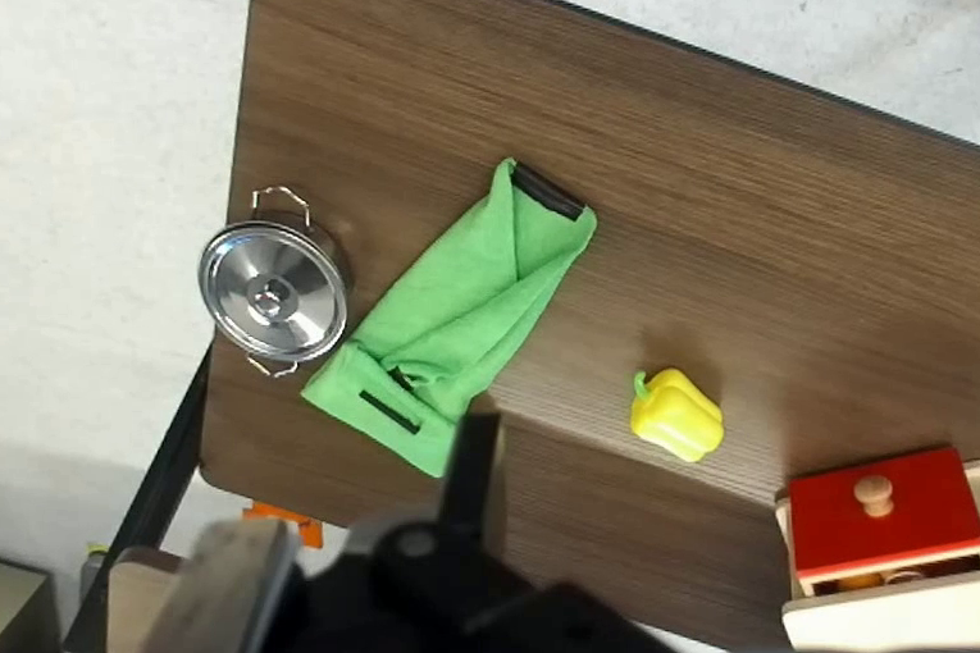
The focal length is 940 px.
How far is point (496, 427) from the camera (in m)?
0.146
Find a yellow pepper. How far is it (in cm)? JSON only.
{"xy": [677, 412], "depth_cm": 62.1}
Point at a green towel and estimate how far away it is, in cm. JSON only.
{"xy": [461, 302], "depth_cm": 62.1}
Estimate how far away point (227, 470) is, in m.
0.740
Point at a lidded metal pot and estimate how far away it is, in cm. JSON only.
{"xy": [272, 288], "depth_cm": 60.4}
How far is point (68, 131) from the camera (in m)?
1.478
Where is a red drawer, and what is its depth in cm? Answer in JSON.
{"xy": [887, 506], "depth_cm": 61.9}
